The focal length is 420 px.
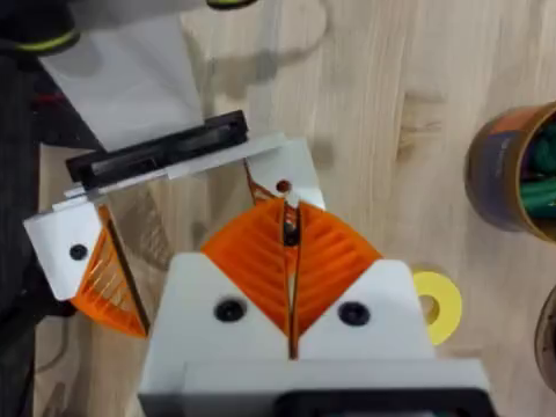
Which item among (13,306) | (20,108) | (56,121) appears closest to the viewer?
(13,306)

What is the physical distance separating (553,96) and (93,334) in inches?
22.01

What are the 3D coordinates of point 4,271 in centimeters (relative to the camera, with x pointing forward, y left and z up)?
(128.6, 82.9, -19.1)

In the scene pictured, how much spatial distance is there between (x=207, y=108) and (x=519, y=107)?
1.103 feet

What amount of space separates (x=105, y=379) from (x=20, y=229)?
101.4cm

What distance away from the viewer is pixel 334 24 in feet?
1.40

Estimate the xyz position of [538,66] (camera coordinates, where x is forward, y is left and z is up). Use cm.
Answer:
(45.6, -28.2, 15.4)

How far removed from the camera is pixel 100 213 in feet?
0.85

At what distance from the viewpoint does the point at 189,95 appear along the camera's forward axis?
0.22 meters

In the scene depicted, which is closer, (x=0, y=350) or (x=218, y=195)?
(x=0, y=350)

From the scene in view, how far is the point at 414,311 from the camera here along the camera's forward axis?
134mm

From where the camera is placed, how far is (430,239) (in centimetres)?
47.2

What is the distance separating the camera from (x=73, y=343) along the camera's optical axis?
0.45 m

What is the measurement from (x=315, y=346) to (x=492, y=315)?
1.491 ft

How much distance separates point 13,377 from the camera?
136.0 centimetres

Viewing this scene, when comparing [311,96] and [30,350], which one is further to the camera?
[30,350]

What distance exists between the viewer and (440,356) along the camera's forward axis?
0.49 metres
